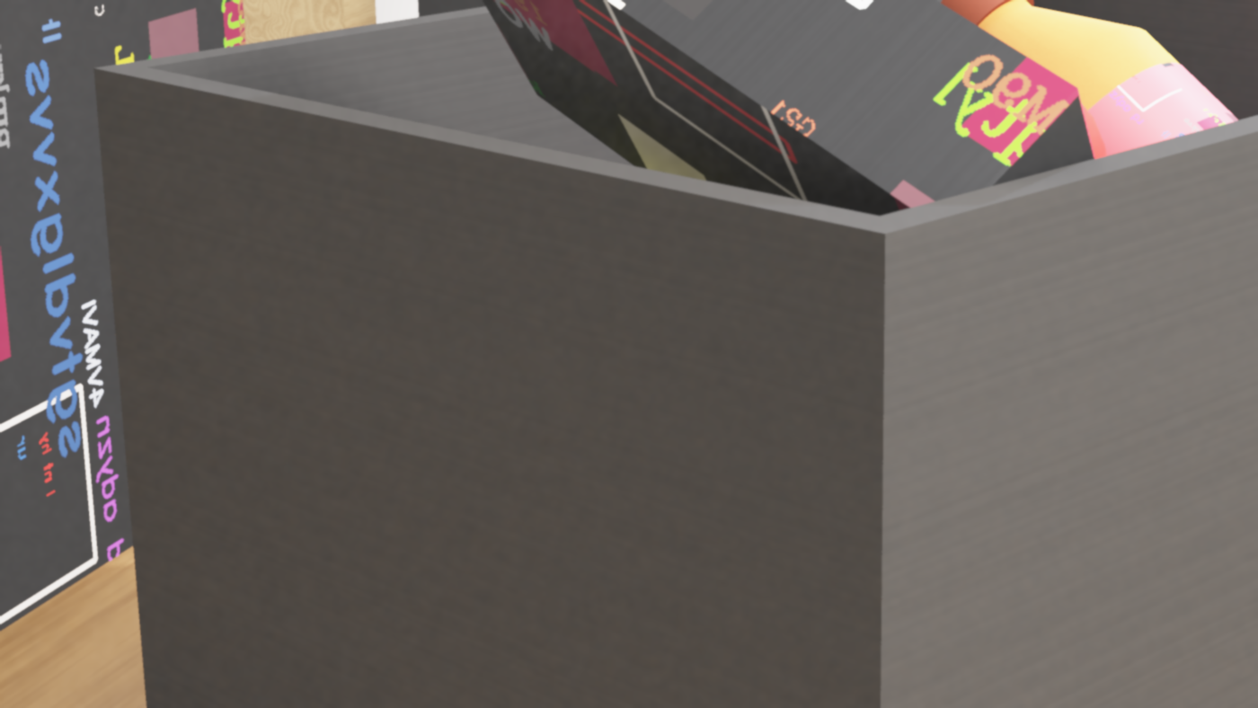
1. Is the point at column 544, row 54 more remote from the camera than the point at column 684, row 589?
Yes.
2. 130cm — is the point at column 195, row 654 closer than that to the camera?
Yes.
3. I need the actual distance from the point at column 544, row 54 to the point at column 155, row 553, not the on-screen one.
Somewhere around 17.0cm.
